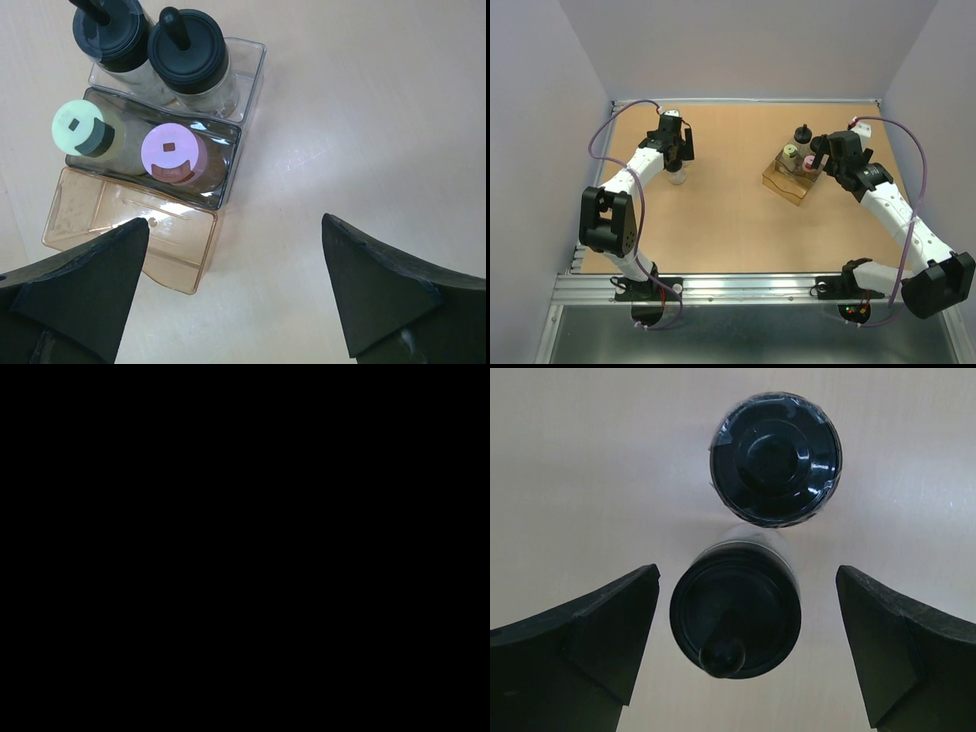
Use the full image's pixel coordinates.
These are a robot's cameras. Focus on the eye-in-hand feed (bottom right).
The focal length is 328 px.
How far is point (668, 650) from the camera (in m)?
0.270
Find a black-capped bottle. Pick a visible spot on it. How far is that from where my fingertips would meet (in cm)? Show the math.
Where the fingertips would meet: pixel (747, 571), depth ≈ 14.9 cm
Black-capped bottle: pixel (737, 614), depth ≈ 13.9 cm
Ahead = object depth - fingertip depth = 13.9 - 14.9 = -1.0 cm
Right of the fingertips ≈ -0.4 cm
Down from the fingertips ≈ 1.7 cm
Total distance = √(ahead² + right² + down²) = √((-1.0)² + (-0.4)² + 1.7²) = 2.0 cm
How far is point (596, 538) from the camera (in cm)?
26.0
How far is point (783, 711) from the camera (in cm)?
27.1
